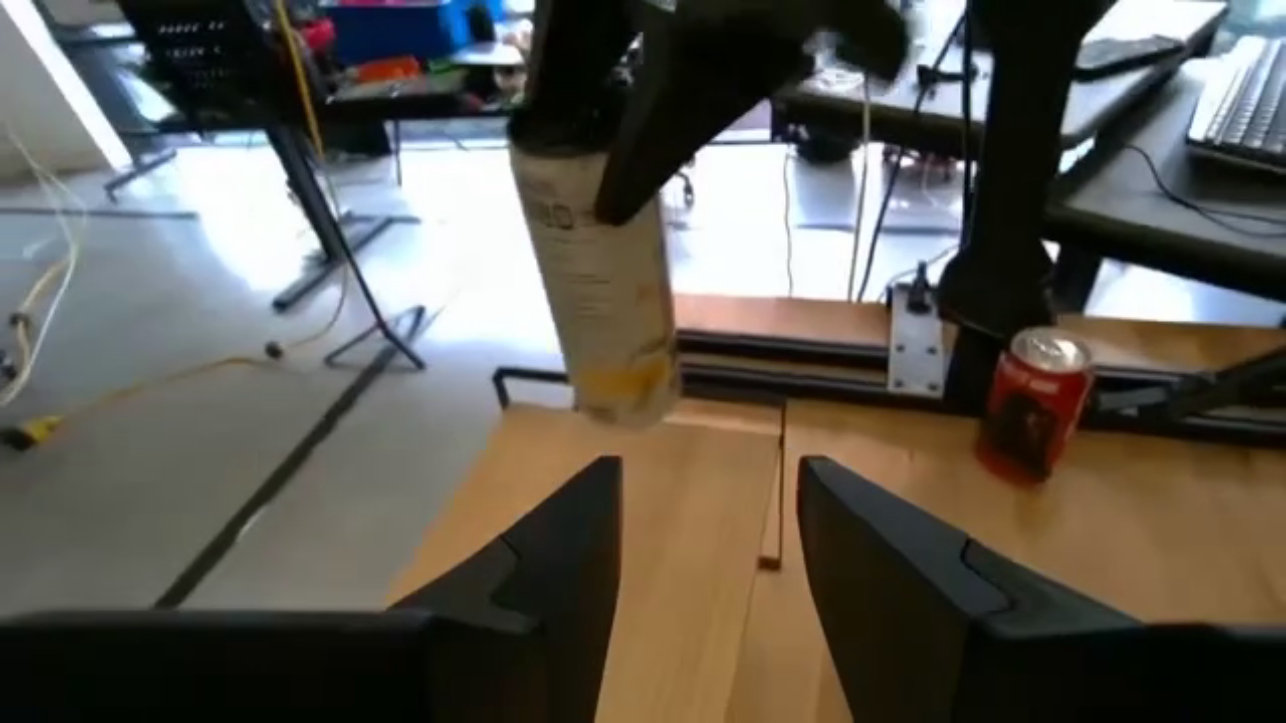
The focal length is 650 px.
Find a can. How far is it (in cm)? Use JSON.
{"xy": [1041, 382], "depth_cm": 47.4}
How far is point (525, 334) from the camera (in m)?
2.244
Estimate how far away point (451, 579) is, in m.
0.065
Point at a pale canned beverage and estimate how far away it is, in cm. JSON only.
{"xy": [605, 270], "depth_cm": 26.1}
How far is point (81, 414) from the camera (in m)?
2.168
